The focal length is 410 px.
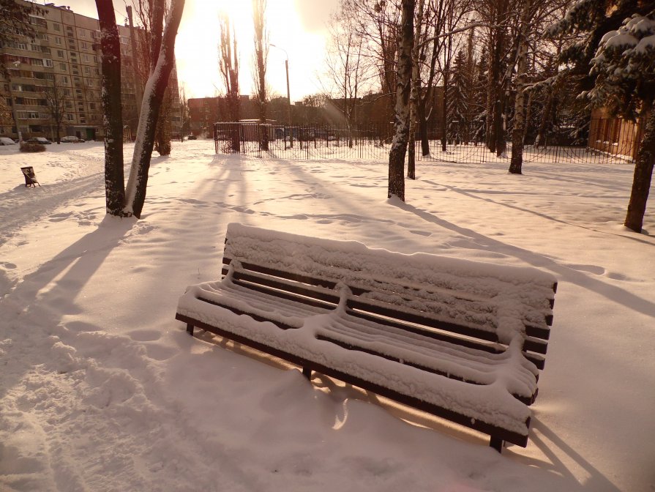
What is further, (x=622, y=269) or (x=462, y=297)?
(x=622, y=269)

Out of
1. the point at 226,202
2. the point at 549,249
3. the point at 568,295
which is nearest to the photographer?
the point at 568,295

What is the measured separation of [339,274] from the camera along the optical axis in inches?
129

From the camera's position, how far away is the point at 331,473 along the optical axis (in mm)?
2291

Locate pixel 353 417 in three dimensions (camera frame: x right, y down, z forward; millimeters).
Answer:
(175, 1140, 2746)

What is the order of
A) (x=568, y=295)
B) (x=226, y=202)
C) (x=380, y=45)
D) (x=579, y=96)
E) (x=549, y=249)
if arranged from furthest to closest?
(x=380, y=45), (x=226, y=202), (x=579, y=96), (x=549, y=249), (x=568, y=295)

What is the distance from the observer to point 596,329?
387cm

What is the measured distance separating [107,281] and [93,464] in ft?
10.7

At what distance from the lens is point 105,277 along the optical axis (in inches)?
212

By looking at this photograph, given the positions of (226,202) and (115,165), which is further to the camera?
(226,202)

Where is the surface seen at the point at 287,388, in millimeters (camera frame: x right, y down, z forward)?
(-298, 1054, 3062)

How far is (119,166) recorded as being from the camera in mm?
7809

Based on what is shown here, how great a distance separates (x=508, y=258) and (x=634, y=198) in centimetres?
334

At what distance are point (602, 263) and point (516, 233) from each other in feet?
5.90

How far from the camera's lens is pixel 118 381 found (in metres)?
3.16

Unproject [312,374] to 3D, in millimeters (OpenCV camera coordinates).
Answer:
(-117, 1025, 3301)

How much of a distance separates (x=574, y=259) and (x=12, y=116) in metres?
84.0

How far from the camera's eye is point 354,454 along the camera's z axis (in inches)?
95.6

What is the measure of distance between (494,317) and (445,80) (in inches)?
968

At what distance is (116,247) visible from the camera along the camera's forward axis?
21.9ft

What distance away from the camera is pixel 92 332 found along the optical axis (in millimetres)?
3914

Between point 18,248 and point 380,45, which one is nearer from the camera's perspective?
point 18,248

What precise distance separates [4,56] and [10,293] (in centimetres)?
2722
